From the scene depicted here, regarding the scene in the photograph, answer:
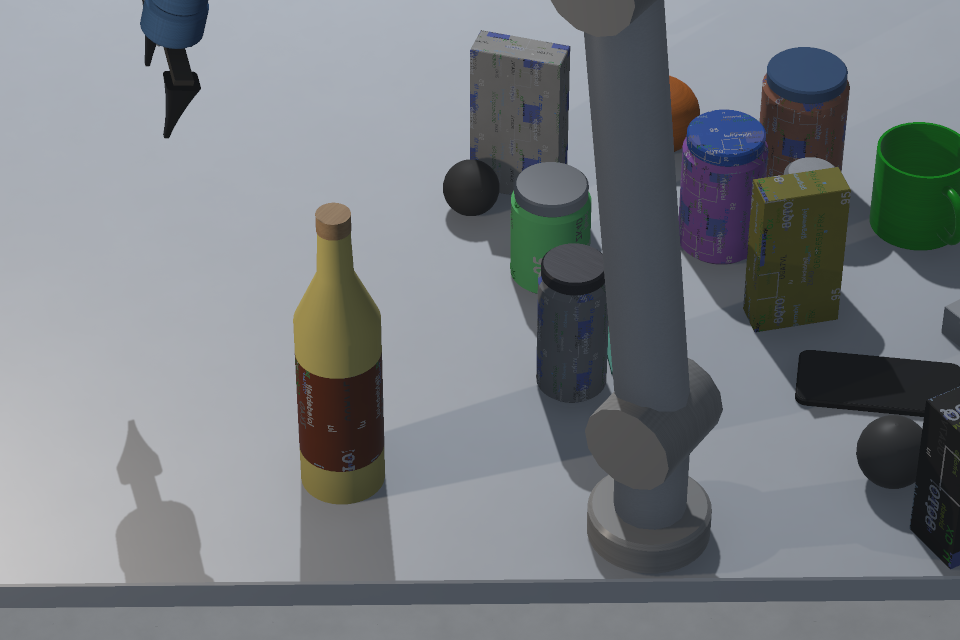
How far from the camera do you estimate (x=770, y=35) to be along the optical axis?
10.619ft

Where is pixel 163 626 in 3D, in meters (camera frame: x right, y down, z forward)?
(-0.400, 0.387, 3.782)

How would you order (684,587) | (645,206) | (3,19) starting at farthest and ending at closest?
(3,19)
(684,587)
(645,206)

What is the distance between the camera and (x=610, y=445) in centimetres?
254.4

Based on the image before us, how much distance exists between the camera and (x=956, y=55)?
3209 mm

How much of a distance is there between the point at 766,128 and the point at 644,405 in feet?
1.77

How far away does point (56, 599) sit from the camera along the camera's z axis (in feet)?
8.57

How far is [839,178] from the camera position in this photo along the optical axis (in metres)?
2.78

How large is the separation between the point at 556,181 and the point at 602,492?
1.176ft

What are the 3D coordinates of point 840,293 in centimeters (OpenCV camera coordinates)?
(35.0, -2.6, 290.4)

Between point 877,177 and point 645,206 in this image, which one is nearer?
point 645,206

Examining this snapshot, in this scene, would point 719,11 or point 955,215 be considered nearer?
point 955,215

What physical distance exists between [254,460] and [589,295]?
13.36 inches

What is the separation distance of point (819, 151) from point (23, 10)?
2.977 ft

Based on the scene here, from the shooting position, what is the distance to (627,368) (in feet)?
8.20

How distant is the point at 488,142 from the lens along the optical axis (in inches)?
117.59

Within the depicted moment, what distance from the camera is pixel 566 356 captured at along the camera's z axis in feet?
8.98
